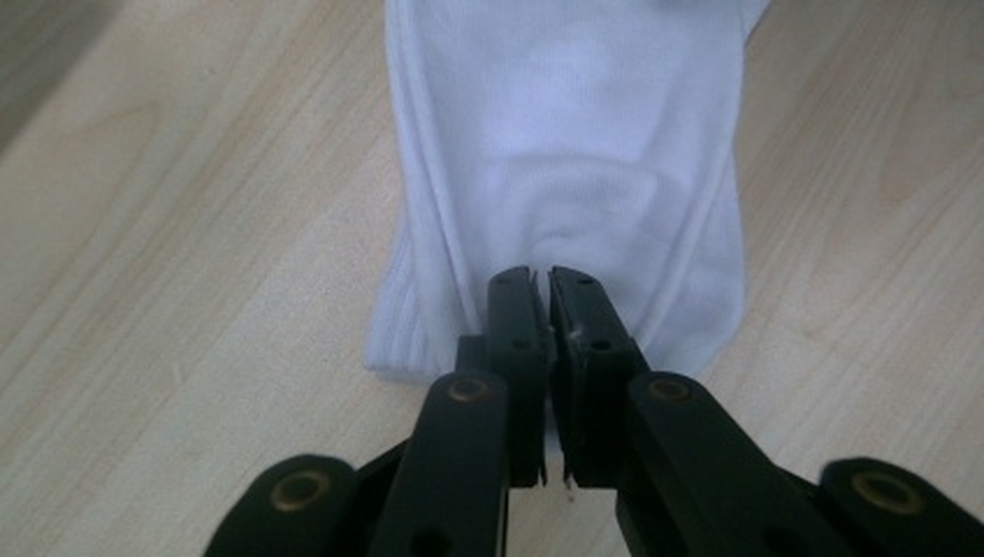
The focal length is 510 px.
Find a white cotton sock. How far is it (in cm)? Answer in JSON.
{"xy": [565, 98], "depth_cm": 11.4}
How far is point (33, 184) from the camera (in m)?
0.119
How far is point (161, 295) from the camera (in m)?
0.120
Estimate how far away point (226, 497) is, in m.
0.118
